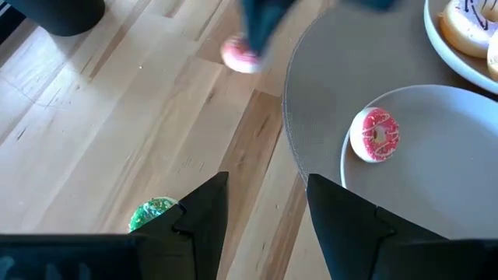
From the current fingertip position, the white-iced donut at x=468, y=29 is reached by moving 0.22 meters to the right, 0.08 meters up and 0.19 meters forward.
Measured against the claw, the tiny green donut at x=154, y=207 lies left.
From the lens, the pink-iced donut at x=374, y=131 is about 0.23 meters away.
Centering the tool tip on the pink-iced donut at x=374, y=131 calls for a sideways translation of 0.10 meters to the right.
The gripper, to aim squarely at the tiny green donut at x=154, y=207, must move in the image down.
